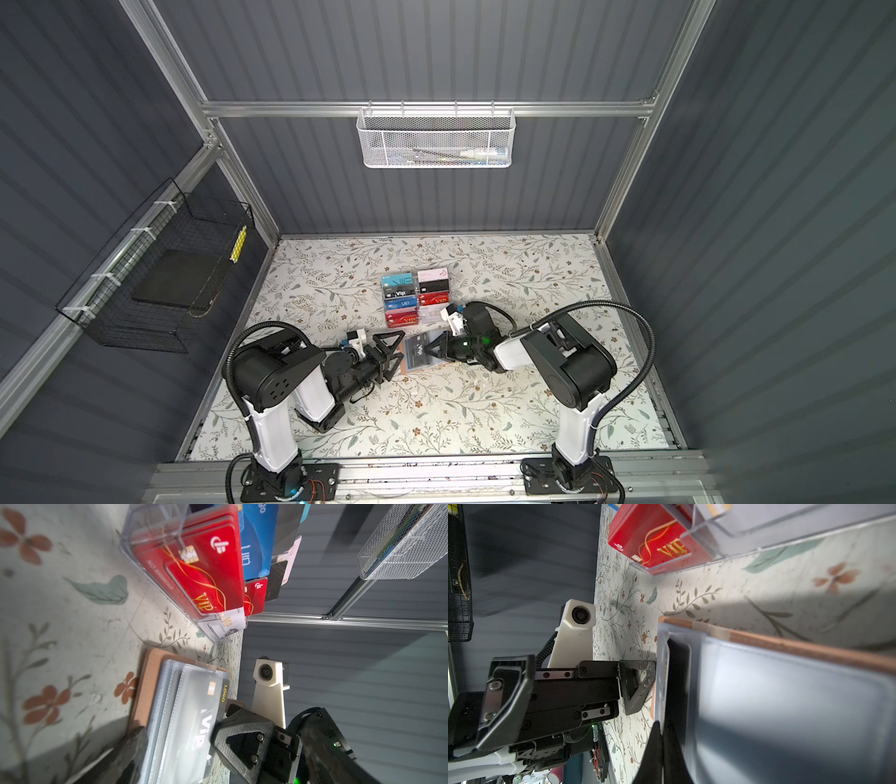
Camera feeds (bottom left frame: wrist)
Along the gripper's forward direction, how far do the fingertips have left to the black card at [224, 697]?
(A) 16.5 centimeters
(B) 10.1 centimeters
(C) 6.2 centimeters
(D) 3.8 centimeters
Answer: (C) 6.2 centimeters
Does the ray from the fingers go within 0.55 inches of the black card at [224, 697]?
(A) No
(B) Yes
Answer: (A) No
